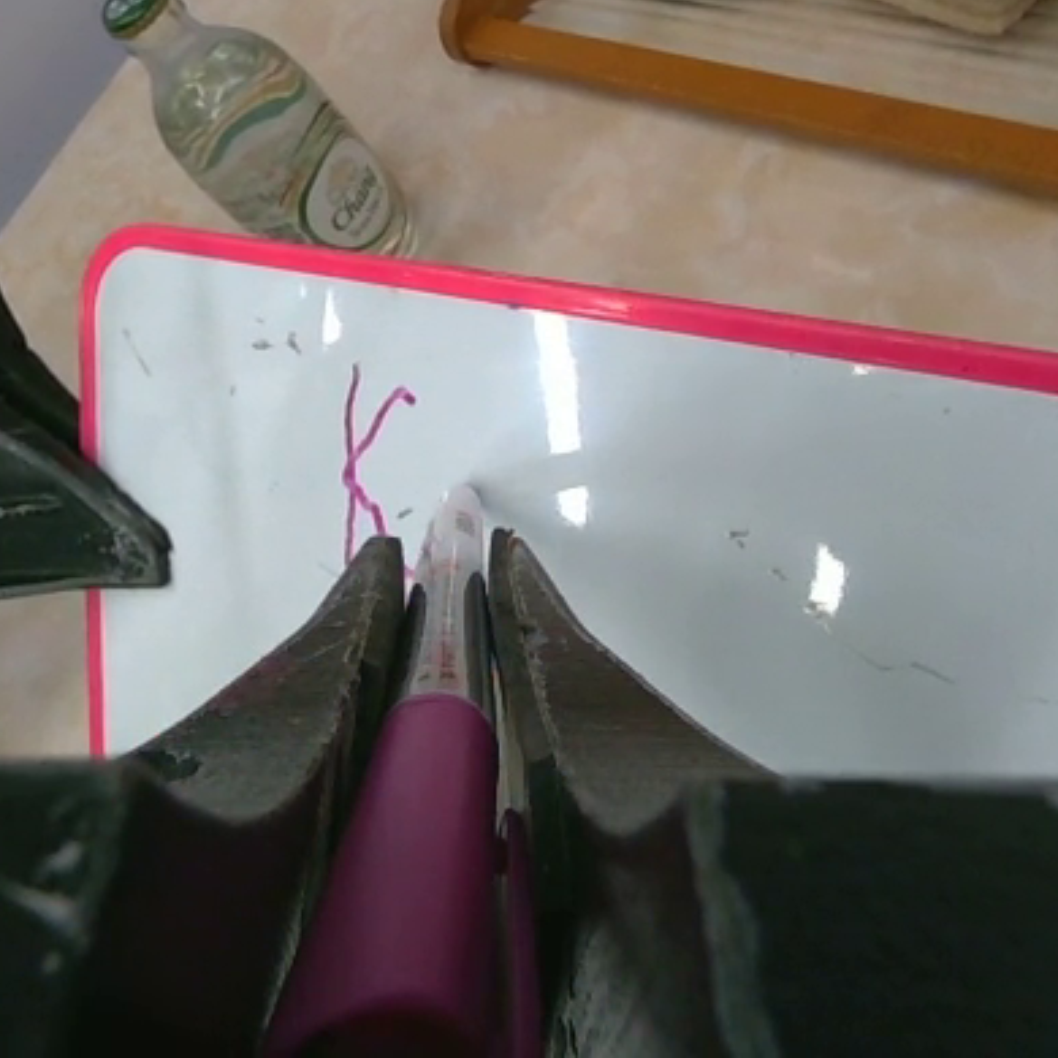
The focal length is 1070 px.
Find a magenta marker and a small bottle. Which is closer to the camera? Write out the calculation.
Magenta marker: at (400, 969), depth ≈ 6.1 cm
Small bottle: at (248, 123), depth ≈ 41.6 cm
Compare the depths: 6.1 < 41.6
Closer: magenta marker
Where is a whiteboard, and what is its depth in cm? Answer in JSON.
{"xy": [893, 554], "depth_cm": 17.4}
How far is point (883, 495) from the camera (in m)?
0.174
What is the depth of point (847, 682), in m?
0.181
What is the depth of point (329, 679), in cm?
9.5
